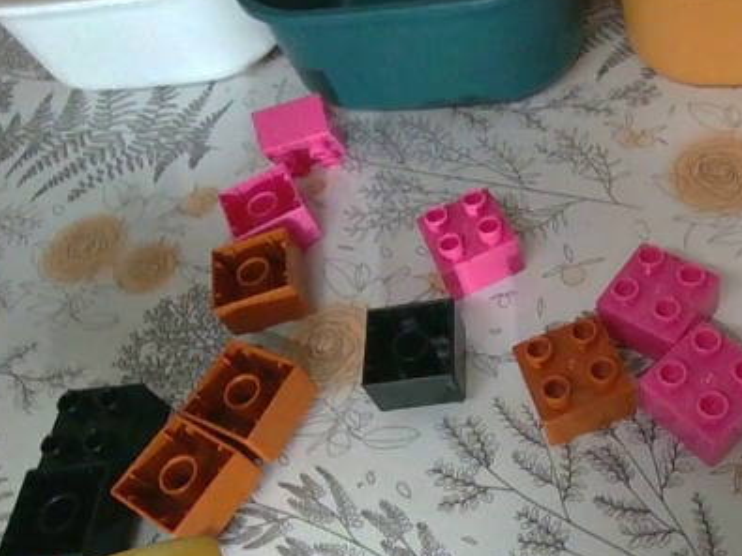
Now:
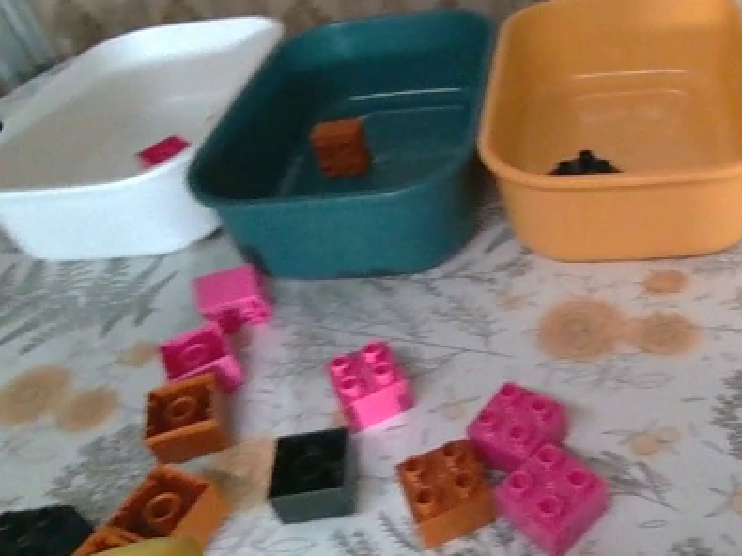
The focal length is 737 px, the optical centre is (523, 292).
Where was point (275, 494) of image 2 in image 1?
[371, 380]
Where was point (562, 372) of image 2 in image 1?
[705, 229]
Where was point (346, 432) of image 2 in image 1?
[451, 305]
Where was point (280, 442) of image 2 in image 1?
[371, 315]
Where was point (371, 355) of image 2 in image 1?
[472, 208]
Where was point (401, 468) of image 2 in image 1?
[519, 350]
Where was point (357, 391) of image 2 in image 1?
[459, 252]
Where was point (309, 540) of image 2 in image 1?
[412, 428]
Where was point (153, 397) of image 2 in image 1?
[219, 257]
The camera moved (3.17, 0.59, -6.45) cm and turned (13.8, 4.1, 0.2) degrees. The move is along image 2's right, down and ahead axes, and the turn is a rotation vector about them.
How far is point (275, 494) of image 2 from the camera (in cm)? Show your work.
Same point in image 1: (371, 380)
Lens distortion: small
Corrected for the turn = (371, 380) rotated by (-13.8, -4.1, -0.2) degrees = (304, 573)
Parallax in y = 573 - 494 = 79 px
Pixels from centre = 573 - 292 = 281 px
Depth = (focal length * move down - pixels from centre * move ahead) / parallax = (737 * 0.59 - 281 * (-6.45)) / 79 = (434.83 - (-1812.45)) / 79 = 2247.28 / 79 = 28.4 cm
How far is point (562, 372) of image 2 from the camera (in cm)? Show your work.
Same point in image 1: (705, 229)
Lens distortion: small
Corrected for the turn = (705, 229) rotated by (-13.8, -4.1, -0.2) degrees = (651, 407)
Parallax in x = 651 - 562 = 89 px
Pixels from centre = 651 - 523 = 128 px
Depth = (focal length * move right - pixels from centre * move ahead) / parallax = (737 * 3.17 - 128 * (-6.45)) / 89 = (2336.29 - (-825.6)) / 89 = 3161.89 / 89 = 35.5 cm
